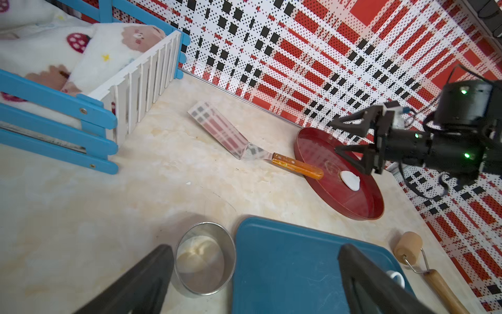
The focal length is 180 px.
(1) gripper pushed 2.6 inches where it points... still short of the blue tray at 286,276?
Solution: yes
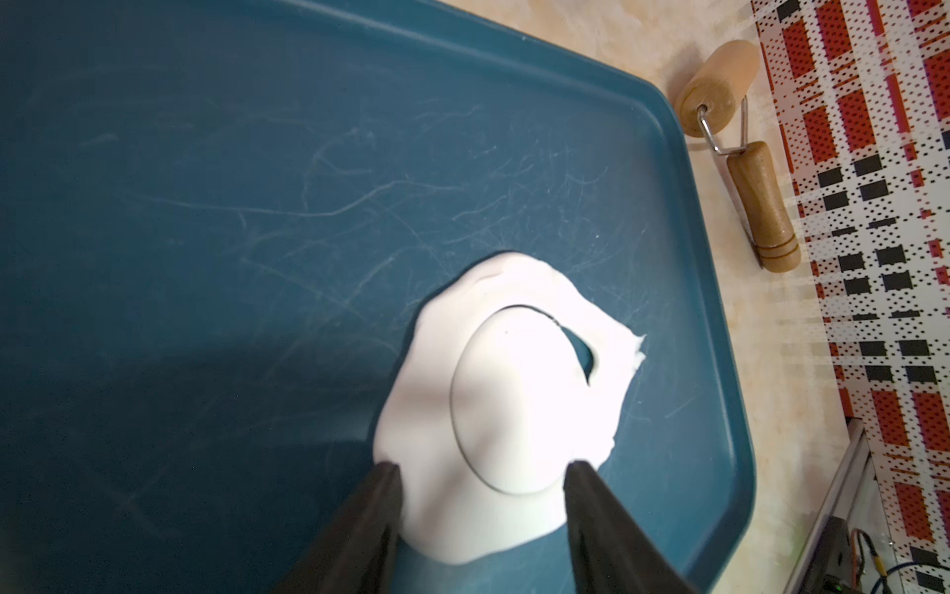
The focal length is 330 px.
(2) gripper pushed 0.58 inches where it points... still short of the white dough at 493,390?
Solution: yes
